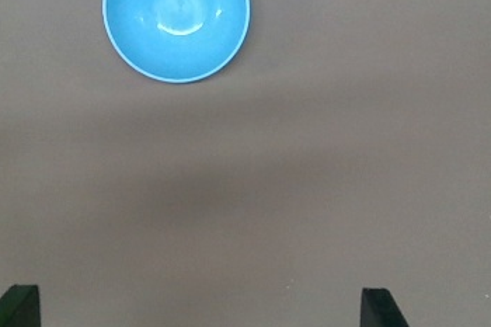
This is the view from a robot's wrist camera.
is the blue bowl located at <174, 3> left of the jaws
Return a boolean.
True
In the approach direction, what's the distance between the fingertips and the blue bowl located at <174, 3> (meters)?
0.386 meters along the approach axis.
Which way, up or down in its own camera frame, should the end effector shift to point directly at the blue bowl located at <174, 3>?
Go up.
